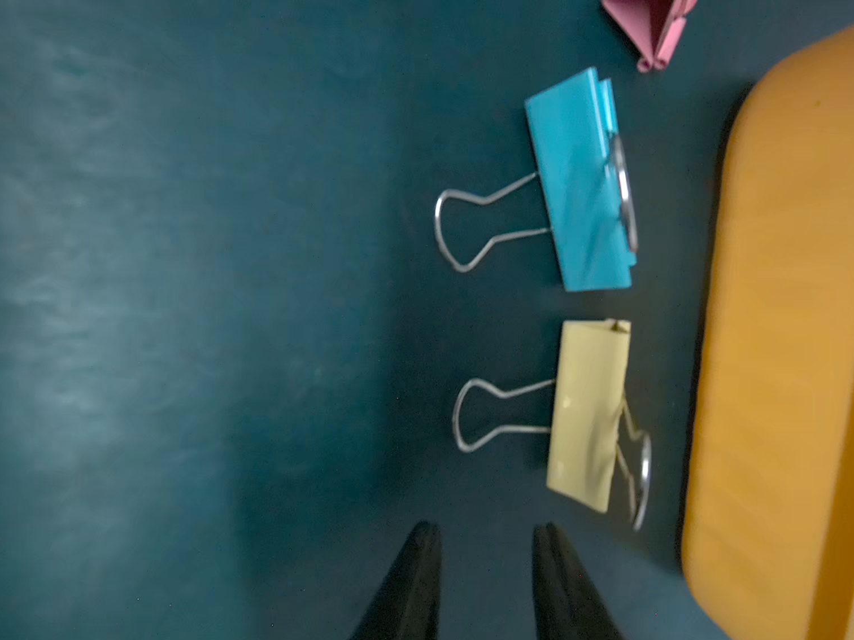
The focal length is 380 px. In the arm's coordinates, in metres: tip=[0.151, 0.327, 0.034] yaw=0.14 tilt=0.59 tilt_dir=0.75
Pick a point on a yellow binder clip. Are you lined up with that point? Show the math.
Yellow binder clip: at (590, 398)
Going straight down, the gripper lands at: (443, 499)
Offset right in the picture ~ 0.039 m
Offset up in the picture ~ 0.029 m
Picture right, in the arm's axes = (cos(yaw), sin(yaw)) = (cos(0.14), sin(0.14)) = (0.990, 0.140)
Picture up, in the arm's axes = (-sin(yaw), cos(yaw)) = (-0.140, 0.990)
Move = offset right * picture right + offset up * picture up = 0.039 * (0.990, 0.140) + 0.029 * (-0.140, 0.990) = (0.035, 0.034) m
Goal = tip + move = (0.151, 0.327) + (0.035, 0.034) = (0.186, 0.361) m
Length of the move = sqrt(0.035**2 + 0.034**2) = 0.049 m
Lined up (within 0.02 m)? 0.049 >= 0.02, so no
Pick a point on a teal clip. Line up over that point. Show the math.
Teal clip: at (571, 111)
Going straight down, the gripper lands at: (443, 499)
Offset right in the picture ~ 0.027 m
Offset up in the picture ~ 0.101 m
Picture right, in the arm's axes = (cos(yaw), sin(yaw)) = (cos(0.14), sin(0.14)) = (0.990, 0.140)
Picture up, in the arm's axes = (-sin(yaw), cos(yaw)) = (-0.140, 0.990)
Move = offset right * picture right + offset up * picture up = 0.027 * (0.990, 0.140) + 0.101 * (-0.140, 0.990) = (0.013, 0.104) m
Goal = tip + move = (0.151, 0.327) + (0.013, 0.104) = (0.164, 0.431) m
Length of the move = sqrt(0.013**2 + 0.104**2) = 0.105 m
Lined up before moving (within 0.02 m)? 0.105 >= 0.02, so no
